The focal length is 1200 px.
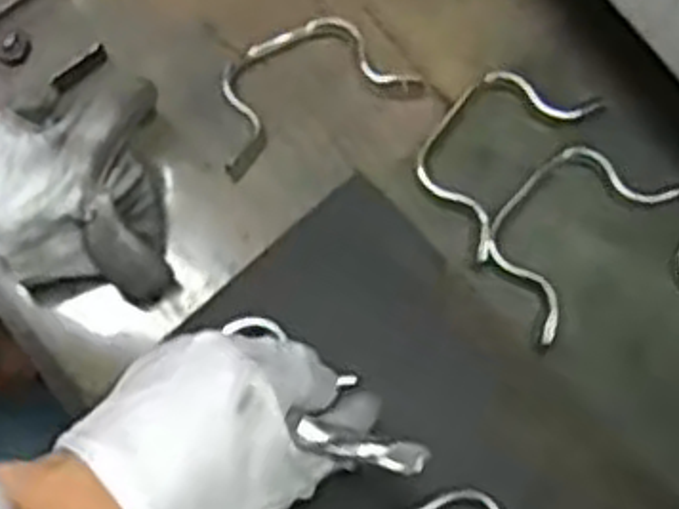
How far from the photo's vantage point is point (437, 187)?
562mm

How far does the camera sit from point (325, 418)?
45.9 cm

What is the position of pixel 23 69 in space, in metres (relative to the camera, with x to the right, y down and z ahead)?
(-0.148, -0.086, 0.549)

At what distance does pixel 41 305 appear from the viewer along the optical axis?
21.79 inches

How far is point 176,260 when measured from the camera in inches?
22.27

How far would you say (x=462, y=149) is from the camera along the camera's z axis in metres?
0.580

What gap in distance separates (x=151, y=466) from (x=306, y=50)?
0.777 ft

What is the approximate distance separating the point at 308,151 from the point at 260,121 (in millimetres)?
27

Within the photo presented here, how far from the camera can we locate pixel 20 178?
0.502m

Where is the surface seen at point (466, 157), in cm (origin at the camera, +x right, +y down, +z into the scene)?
(6.0, -4.7, 58.0)

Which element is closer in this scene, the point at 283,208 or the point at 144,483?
the point at 144,483

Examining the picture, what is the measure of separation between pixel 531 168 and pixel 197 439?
0.234 m

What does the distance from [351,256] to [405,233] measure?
27 millimetres

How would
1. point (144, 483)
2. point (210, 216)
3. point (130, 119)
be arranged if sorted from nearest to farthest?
point (144, 483), point (130, 119), point (210, 216)

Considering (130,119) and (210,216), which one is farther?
(210,216)

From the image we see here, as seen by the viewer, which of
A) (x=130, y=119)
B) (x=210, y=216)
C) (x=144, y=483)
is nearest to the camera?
(x=144, y=483)

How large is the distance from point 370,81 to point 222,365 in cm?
19.6

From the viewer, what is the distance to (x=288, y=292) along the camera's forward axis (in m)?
0.553

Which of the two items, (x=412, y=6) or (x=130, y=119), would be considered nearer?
(x=130, y=119)

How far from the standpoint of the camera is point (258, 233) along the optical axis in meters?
0.558

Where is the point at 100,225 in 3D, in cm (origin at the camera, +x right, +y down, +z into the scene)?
(-10.2, -1.2, 50.5)

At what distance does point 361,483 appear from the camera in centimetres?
51.1

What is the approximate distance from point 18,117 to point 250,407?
173mm
